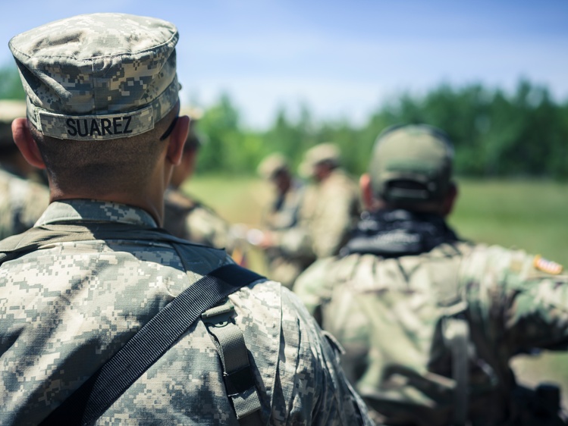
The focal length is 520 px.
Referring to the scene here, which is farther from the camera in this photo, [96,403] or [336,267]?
[336,267]

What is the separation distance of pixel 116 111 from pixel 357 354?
160 cm

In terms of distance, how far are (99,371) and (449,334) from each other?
1.55 meters

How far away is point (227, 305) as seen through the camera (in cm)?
123

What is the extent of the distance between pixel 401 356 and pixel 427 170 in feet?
2.96

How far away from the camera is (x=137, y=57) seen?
127cm

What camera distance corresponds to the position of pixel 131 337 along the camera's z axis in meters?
1.17

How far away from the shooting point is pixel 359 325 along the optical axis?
93.4 inches

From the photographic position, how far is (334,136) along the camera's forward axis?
43.4m

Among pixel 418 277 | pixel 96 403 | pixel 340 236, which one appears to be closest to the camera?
pixel 96 403

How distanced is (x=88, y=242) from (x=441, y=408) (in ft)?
5.61

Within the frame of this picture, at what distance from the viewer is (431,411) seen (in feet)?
7.45

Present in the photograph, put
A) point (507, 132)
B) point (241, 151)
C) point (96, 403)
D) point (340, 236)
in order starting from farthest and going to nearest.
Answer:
point (241, 151)
point (507, 132)
point (340, 236)
point (96, 403)

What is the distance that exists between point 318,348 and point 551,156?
39616 millimetres

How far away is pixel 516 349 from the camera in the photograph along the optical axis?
7.64 feet

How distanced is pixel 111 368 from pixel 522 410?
6.87 feet

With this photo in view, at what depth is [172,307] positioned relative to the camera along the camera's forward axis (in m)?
1.20

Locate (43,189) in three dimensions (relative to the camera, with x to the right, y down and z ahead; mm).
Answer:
(-1876, -181, 3950)

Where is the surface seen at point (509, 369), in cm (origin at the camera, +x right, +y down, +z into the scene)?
(103, 72, 241)

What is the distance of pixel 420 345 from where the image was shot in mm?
2274

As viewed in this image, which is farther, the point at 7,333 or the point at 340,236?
the point at 340,236

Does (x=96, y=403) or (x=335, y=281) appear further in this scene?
(x=335, y=281)

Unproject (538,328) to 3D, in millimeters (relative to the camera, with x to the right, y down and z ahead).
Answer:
(1041, 475, 2159)
